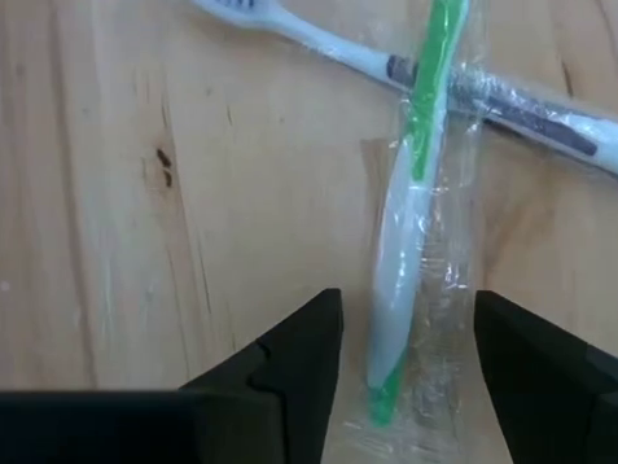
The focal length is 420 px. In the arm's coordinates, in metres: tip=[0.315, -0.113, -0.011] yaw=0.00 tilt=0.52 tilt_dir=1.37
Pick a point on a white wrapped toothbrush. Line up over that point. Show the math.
White wrapped toothbrush: at (562, 130)
Where the gripper would land: (407, 305)
Error right in the picture ~ 0.046 m
Error up in the picture ~ 0.050 m
Picture right, in the arm's axes = (cos(yaw), sin(yaw)) = (cos(0.00), sin(0.00)) = (1.000, 0.000)
Picture up, in the arm's axes = (-sin(yaw), cos(yaw)) = (0.000, 1.000)
Move = error right * picture right + error up * picture up = 0.046 * (1.000, 0.000) + 0.050 * (0.000, 1.000) = (0.046, 0.050) m
Goal = tip + move = (0.315, -0.113) + (0.046, 0.050) = (0.361, -0.063) m
Length of the move = sqrt(0.046**2 + 0.050**2) = 0.068 m
Lined up already (within 0.02 m)? 0.068 >= 0.02, so no
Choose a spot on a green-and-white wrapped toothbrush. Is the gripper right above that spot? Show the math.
Green-and-white wrapped toothbrush: at (407, 233)
Where the gripper would land: (407, 305)
Error right in the picture ~ 0.000 m
Error up in the picture ~ 0.019 m
Picture right, in the arm's axes = (cos(yaw), sin(yaw)) = (cos(0.00), sin(0.00)) = (1.000, 0.000)
Picture up, in the arm's axes = (-sin(yaw), cos(yaw)) = (0.000, 1.000)
Move = error right * picture right + error up * picture up = 0.000 * (1.000, 0.000) + 0.019 * (0.000, 1.000) = (0.000, 0.019) m
Goal = tip + move = (0.315, -0.113) + (0.000, 0.019) = (0.315, -0.094) m
Length of the move = sqrt(0.000**2 + 0.019**2) = 0.019 m
Lined up (within 0.02 m)? 0.019 < 0.02, so yes
